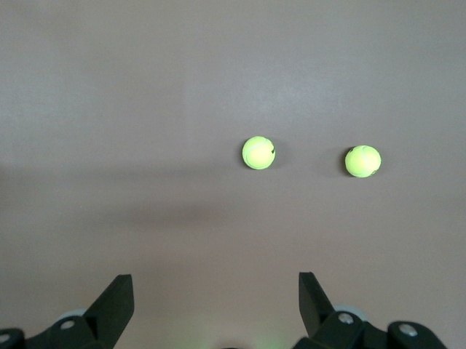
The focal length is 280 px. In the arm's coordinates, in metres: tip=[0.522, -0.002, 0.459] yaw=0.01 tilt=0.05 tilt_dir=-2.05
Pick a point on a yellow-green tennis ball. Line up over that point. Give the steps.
Yellow-green tennis ball: pixel (258, 149)
Where the gripper would land: (232, 169)
Offset right in the picture ≈ 0.051 m
Offset up in the picture ≈ 0.047 m
Picture right, in the arm's axes = (cos(yaw), sin(yaw)) = (cos(0.01), sin(0.01)) = (1.000, 0.010)
Picture up, in the arm's axes = (-sin(yaw), cos(yaw)) = (-0.010, 1.000)
Move = offset right · picture right + offset up · picture up = 0.051 · (1.000, 0.010) + 0.047 · (-0.010, 1.000) = (0.051, 0.048) m
Goal = tip + move = (0.522, -0.002) + (0.051, 0.048) = (0.573, 0.046) m
Distance to move = √(0.051² + 0.048²) = 0.070 m
Already lined up (within 0.02 m)? 0.070 ≥ 0.02, so no
